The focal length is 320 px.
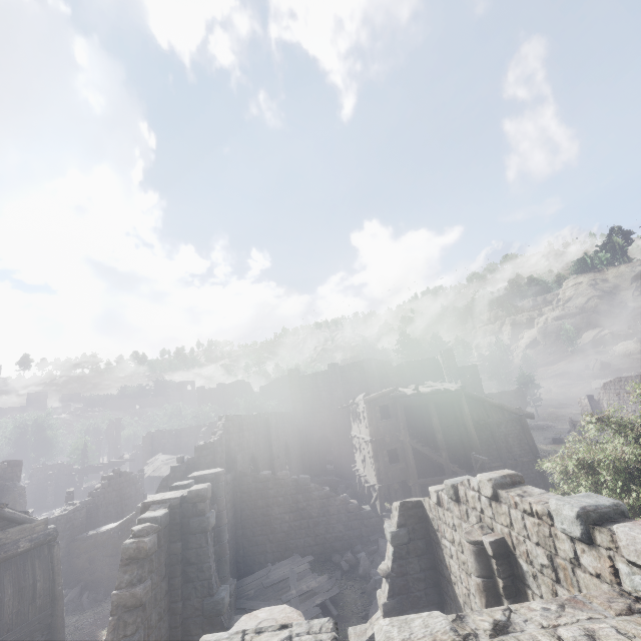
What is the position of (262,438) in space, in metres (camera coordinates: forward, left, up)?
(26.41, 4.74, -9.70)

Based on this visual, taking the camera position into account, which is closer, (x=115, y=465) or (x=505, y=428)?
(x=505, y=428)

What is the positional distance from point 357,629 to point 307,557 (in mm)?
7132

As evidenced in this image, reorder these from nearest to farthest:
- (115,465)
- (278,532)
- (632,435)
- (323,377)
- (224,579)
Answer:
1. (632,435)
2. (224,579)
3. (278,532)
4. (323,377)
5. (115,465)

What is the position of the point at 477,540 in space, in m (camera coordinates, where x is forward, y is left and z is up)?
(6.98, -3.41, -4.79)

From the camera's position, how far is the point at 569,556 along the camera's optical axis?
4977mm

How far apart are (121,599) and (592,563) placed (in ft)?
34.8

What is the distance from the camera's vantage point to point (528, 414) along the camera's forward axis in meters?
23.5

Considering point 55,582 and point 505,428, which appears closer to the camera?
point 55,582

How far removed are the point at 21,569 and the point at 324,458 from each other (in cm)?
2975

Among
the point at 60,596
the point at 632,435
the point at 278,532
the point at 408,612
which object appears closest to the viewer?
the point at 632,435

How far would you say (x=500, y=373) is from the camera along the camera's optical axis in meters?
71.0

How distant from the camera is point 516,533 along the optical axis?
20.5 ft

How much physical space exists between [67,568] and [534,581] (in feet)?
80.6

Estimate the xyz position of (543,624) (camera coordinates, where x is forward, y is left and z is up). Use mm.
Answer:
(2730, -1899, -2590)

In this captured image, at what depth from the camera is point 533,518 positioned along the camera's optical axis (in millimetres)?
5711

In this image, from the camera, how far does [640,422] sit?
9594 mm

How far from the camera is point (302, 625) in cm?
303

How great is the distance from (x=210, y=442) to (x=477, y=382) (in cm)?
4185

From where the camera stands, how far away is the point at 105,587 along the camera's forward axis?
1786 cm

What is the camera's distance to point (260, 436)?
26.0m

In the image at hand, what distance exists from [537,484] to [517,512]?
70.9 ft

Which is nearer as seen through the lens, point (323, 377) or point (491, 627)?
point (491, 627)
